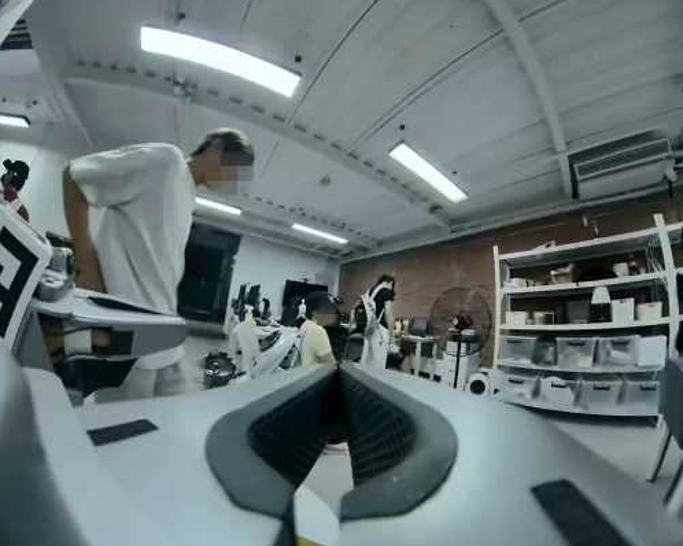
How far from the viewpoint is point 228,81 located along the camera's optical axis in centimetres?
128.7

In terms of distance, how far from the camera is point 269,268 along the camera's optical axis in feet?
16.64

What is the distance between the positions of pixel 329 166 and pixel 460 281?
8.937 feet

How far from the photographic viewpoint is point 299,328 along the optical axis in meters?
1.41

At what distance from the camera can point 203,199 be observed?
9.447 feet

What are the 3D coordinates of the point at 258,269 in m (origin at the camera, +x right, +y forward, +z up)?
(-2.060, 4.929, 0.070)

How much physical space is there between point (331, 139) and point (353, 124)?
1.099 ft

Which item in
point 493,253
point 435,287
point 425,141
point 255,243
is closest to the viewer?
point 425,141

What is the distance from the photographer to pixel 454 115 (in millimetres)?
1483

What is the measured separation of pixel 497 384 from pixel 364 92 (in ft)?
10.84

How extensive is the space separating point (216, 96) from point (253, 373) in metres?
2.42

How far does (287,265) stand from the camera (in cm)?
532.7

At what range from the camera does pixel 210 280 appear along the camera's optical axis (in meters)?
4.44

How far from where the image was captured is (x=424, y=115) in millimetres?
1561

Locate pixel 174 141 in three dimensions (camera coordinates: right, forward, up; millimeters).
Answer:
(-2252, 2010, 1729)

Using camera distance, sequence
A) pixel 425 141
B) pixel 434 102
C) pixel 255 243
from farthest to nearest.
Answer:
1. pixel 255 243
2. pixel 425 141
3. pixel 434 102

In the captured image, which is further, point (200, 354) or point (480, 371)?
point (200, 354)

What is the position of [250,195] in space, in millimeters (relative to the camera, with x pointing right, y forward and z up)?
(-1669, 3433, 1401)

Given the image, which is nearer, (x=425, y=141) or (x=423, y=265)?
(x=425, y=141)

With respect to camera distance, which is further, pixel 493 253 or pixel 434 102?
pixel 493 253

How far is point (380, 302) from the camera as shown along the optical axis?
2.12 meters

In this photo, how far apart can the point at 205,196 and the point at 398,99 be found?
10.883 feet

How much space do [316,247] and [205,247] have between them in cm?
278.6
